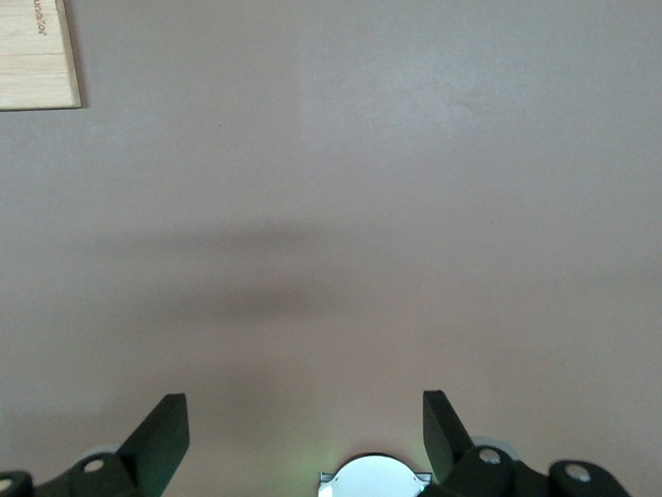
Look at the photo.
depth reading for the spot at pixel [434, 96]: 0.522m
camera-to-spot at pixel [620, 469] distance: 0.648m
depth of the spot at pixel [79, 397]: 0.658m
